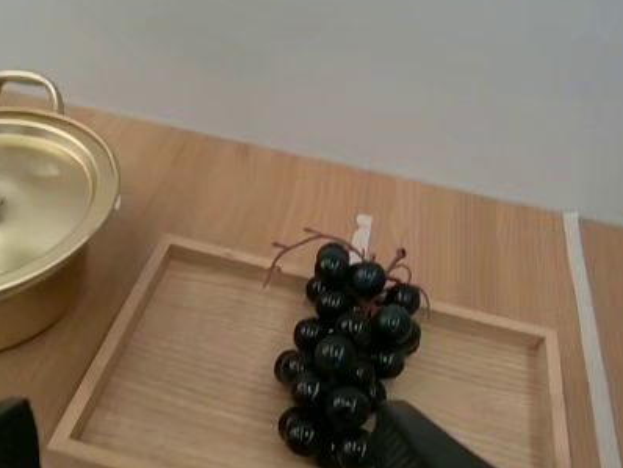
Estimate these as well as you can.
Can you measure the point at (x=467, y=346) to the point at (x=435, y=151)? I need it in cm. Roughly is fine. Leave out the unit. 17
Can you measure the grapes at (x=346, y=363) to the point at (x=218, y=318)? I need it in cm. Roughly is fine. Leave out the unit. 11
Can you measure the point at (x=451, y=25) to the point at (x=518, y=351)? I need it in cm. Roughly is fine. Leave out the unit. 22
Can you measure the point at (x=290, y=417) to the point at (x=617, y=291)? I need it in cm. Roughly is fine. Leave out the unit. 28
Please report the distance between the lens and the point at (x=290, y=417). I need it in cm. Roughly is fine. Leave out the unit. 30
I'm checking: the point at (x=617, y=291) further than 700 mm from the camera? no
